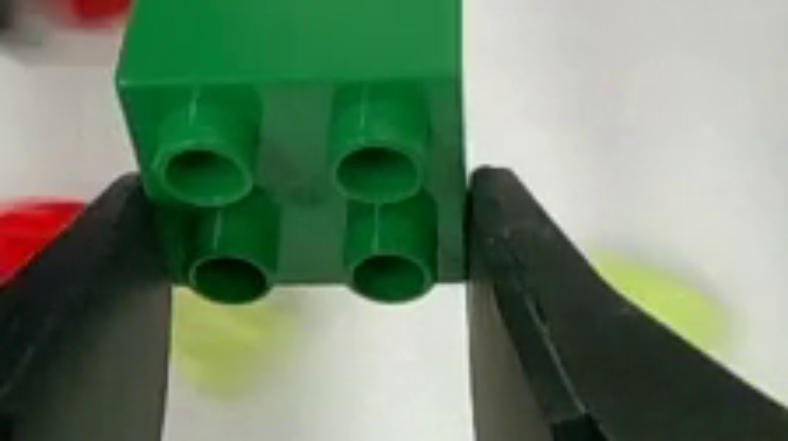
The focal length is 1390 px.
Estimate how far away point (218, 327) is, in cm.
39.0
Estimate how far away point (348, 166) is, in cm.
12.9
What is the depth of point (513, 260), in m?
0.114
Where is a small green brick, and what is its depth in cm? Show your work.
Pixel: (288, 75)
Opposite edges: (128, 125), (461, 119)
Size in the image = √((461 − 128)² + (125 − 119)²) = 333 px
Real size ≈ 3.1 cm
Distance from the camera = focal length × real size ÷ size in the image = 1390 × 3.1 ÷ 333 = 12.9 cm
